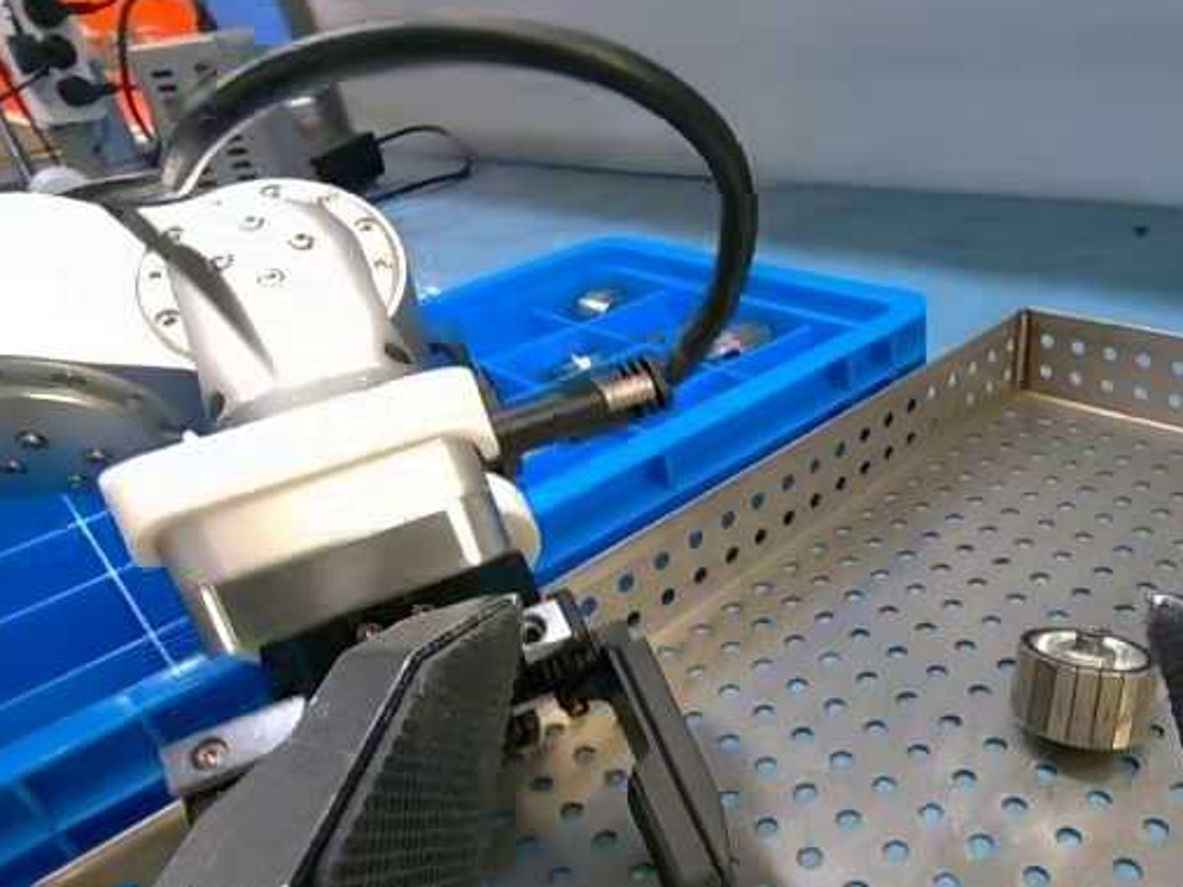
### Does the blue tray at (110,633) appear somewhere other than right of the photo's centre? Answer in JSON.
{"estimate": "yes"}

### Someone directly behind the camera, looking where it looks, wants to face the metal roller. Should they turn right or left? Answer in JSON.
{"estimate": "right"}

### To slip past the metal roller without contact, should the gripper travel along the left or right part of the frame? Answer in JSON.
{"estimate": "left"}

